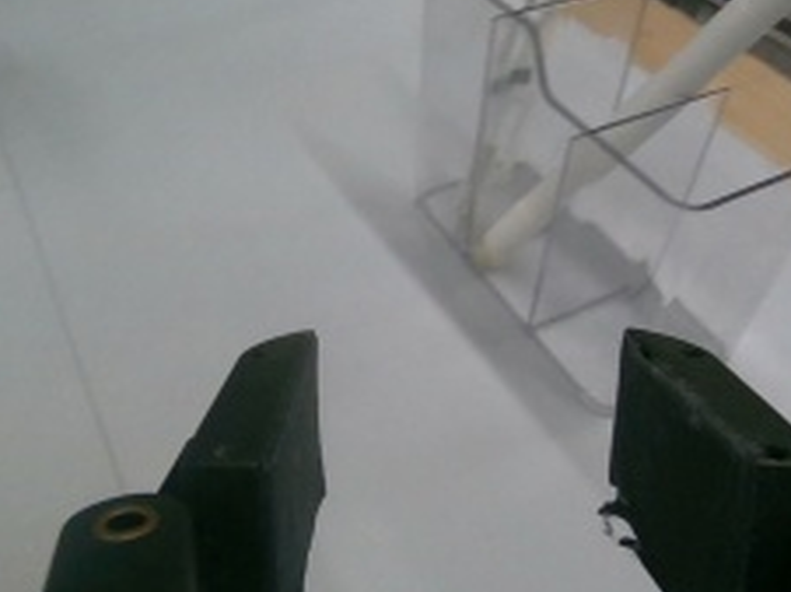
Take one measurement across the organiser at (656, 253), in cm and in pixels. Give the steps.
Physical size ≈ 13.0 cm
Opposite edges: (426, 67), (776, 273)
Apparent size = √((776 − 426)² + (273 − 67)²) = 406 px
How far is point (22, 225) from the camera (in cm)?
29.6
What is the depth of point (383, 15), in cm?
41.4
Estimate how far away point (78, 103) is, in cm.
35.0
